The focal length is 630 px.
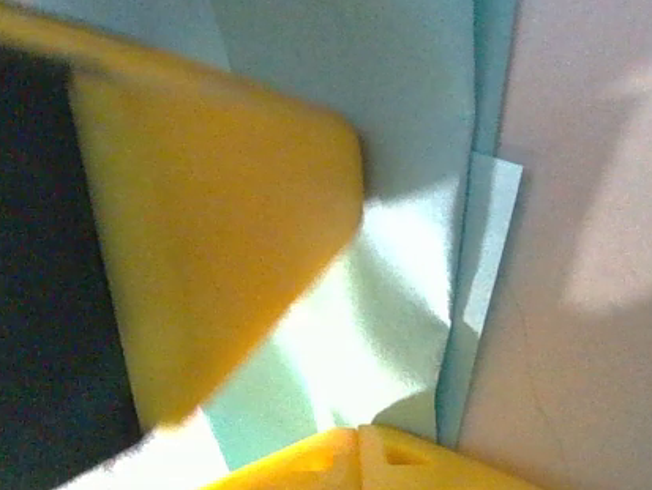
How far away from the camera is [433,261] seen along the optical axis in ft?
0.264

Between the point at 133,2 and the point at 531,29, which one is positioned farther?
the point at 133,2

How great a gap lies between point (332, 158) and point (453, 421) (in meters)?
0.039

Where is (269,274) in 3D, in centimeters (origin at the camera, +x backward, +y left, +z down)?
(-6.4, 0.6, 0.3)

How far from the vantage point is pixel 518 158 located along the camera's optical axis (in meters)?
0.072

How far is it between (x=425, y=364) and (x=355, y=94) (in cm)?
3.8

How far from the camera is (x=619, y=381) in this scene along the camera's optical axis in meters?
0.070

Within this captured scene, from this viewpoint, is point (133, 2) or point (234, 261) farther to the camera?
point (133, 2)

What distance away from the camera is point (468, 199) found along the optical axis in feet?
0.251

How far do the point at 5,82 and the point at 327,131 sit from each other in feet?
0.116

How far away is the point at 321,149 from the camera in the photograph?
0.070 m

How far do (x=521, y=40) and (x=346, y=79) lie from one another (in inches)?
0.98

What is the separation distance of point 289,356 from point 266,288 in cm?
3.8

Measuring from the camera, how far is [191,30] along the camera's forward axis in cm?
9.9

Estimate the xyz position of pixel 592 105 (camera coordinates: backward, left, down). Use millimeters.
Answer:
(-65, -29, -15)

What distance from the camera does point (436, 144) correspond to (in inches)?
3.04

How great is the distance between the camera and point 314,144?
0.226ft

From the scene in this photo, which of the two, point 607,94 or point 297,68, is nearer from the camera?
point 607,94

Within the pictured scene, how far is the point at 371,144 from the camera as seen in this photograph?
0.083m

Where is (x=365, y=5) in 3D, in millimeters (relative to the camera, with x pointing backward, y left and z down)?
(-80, -5, -31)

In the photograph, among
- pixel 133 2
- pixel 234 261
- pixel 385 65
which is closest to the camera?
pixel 234 261

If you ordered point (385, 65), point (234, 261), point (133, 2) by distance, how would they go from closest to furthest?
point (234, 261) → point (385, 65) → point (133, 2)
